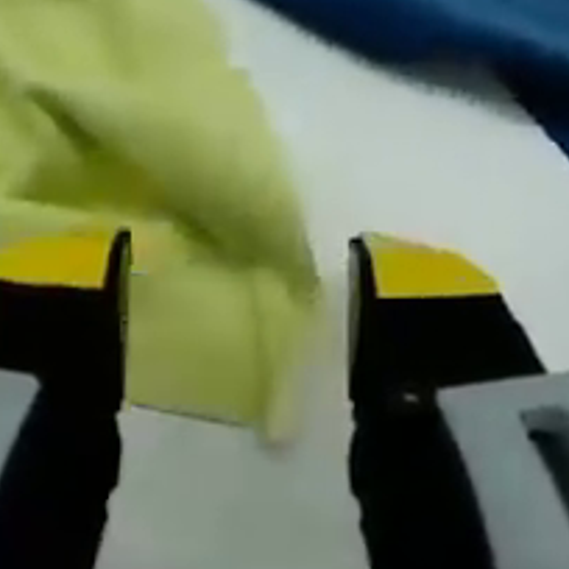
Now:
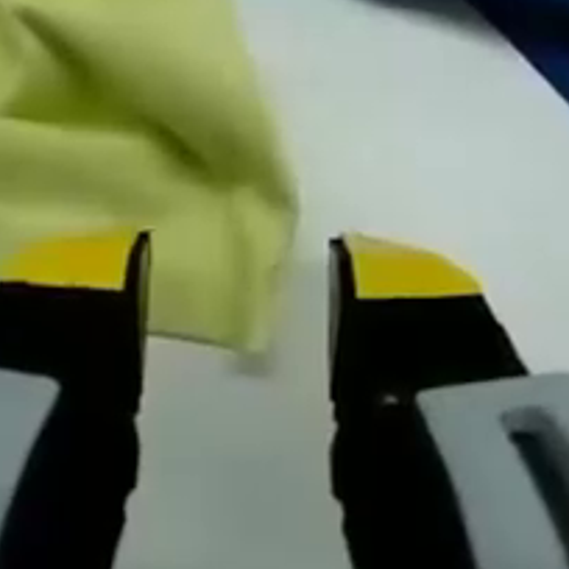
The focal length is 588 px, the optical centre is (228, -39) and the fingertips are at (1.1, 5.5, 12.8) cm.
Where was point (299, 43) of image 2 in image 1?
[321, 117]
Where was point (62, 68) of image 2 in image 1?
[78, 149]
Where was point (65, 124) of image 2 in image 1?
[80, 208]
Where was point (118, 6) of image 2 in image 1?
[135, 80]
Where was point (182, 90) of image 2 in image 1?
[201, 171]
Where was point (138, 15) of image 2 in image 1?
[155, 89]
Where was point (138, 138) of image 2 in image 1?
[155, 223]
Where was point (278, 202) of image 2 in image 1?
[299, 285]
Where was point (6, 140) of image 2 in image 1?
[20, 225]
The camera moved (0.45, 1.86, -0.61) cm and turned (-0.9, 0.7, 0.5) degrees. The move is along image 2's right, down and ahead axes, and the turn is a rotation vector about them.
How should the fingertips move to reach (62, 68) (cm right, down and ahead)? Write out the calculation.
Match in image 1: (78, 149)
Lens distortion: too large to triangulate
Estimated depth ≈ 15.0 cm
Right of the camera ≈ -4.4 cm
Down from the camera ≈ 2.8 cm
From the fingertips = (right, down, depth) - fingertips = (-4.4, 2.8, 15.0) - (1.1, 5.5, 12.8) = (-5.5, -2.7, 2.2) cm
Would the fingertips close on that exact spot? no
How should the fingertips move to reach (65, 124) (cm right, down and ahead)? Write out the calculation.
Match in image 1: (80, 208)
Lens distortion: too large to triangulate
Estimated depth ≈ 14.6 cm
Right of the camera ≈ -4.3 cm
Down from the camera ≈ 4.3 cm
From the fingertips = (right, down, depth) - fingertips = (-4.3, 4.3, 14.6) - (1.1, 5.5, 12.8) = (-5.4, -1.2, 1.8) cm
Would the fingertips close on that exact spot? no
